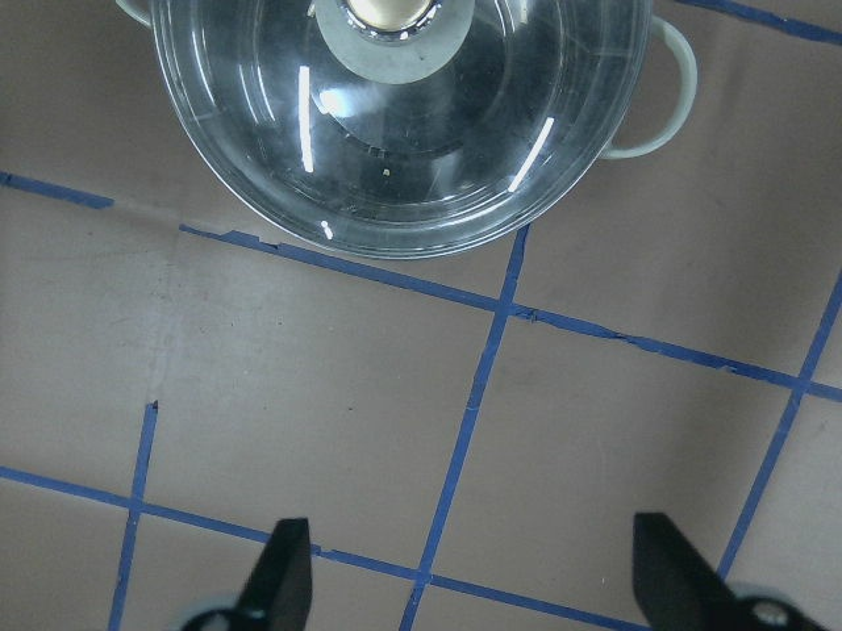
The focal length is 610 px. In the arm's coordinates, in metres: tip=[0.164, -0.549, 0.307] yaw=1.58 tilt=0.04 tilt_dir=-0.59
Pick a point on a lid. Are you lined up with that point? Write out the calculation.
Lid: at (395, 145)
Going straight down, the gripper lands at: (450, 332)
Error right in the picture ~ -0.035 m
Error up in the picture ~ 0.132 m
Picture right, in the arm's axes = (cos(yaw), sin(yaw)) = (cos(1.58), sin(1.58)) = (-0.009, 1.000)
Picture up, in the arm's axes = (-sin(yaw), cos(yaw)) = (-1.000, -0.009)
Move = error right * picture right + error up * picture up = -0.035 * (-0.009, 1.000) + 0.132 * (-1.000, -0.009) = (-0.132, -0.036) m
Goal = tip + move = (0.164, -0.549) + (-0.132, -0.036) = (0.032, -0.585) m
Distance to move = sqrt((-0.132)**2 + (-0.036)**2) = 0.137 m
Lined up (within 0.02 m)? 0.137 >= 0.02, so no
